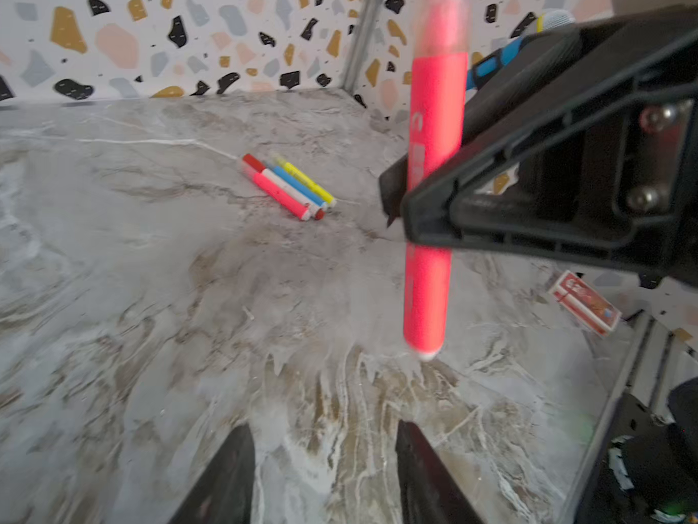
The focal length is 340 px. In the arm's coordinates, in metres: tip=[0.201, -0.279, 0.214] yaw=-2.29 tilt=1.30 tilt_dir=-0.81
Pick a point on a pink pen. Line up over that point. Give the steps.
Pink pen: pixel (434, 142)
Spot straight below the gripper: below the picture
Offset right in the picture ≈ 0.014 m
Offset up in the picture ≈ 0.059 m
Picture right, in the arm's axes = (cos(yaw), sin(yaw)) = (cos(-2.29), sin(-2.29)) = (-0.659, -0.752)
Picture up, in the arm's axes = (-sin(yaw), cos(yaw)) = (0.752, -0.659)
Move = offset right × picture right + offset up × picture up = 0.014 × (-0.659, -0.752) + 0.059 × (0.752, -0.659) = (0.035, -0.049) m
New position = tip + move = (0.201, -0.279) + (0.035, -0.049) = (0.236, -0.328) m
Distance to move = √(0.035² + (-0.049)²) = 0.060 m
Lined up before the move (within 0.02 m)? 0.060 ≥ 0.02, so no
